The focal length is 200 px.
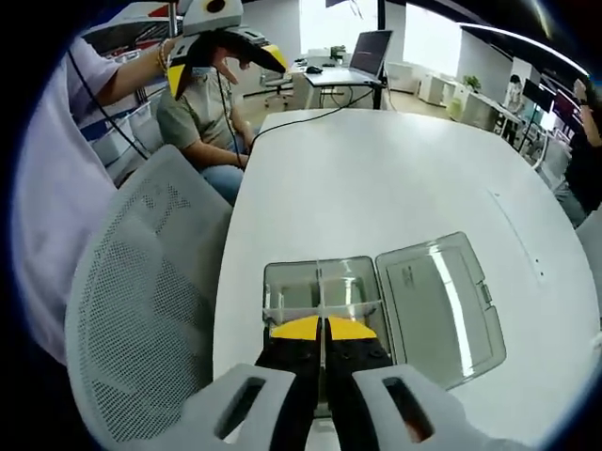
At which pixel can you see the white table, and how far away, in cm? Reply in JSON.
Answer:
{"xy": [395, 178], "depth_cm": 36.1}

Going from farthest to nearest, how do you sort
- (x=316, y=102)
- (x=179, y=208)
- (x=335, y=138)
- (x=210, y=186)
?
(x=316, y=102) → (x=335, y=138) → (x=210, y=186) → (x=179, y=208)

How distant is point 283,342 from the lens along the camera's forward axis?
0.083 metres

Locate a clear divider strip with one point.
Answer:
(282, 308)

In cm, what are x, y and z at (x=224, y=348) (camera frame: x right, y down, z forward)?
(-10.8, 14.1, 18.6)

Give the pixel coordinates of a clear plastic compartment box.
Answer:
[292,287]

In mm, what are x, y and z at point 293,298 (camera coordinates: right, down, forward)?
(-26, 82, 226)

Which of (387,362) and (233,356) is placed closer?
(387,362)

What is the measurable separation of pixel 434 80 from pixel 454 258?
473.8cm

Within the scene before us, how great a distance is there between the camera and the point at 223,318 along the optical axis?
8.25 inches

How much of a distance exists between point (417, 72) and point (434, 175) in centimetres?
485.6

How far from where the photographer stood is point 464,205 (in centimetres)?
31.7

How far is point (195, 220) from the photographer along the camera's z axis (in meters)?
0.256

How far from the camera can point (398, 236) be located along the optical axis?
10.95 inches

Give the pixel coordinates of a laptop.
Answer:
[370, 49]

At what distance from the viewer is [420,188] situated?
34.5cm

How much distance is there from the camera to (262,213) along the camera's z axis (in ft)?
1.032

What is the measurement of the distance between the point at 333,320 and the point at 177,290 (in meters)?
0.218

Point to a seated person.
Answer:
[202,118]

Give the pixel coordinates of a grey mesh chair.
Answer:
[141,282]

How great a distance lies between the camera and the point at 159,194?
20.7 centimetres

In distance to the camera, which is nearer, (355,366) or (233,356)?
(355,366)

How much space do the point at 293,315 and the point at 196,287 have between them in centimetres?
15.5
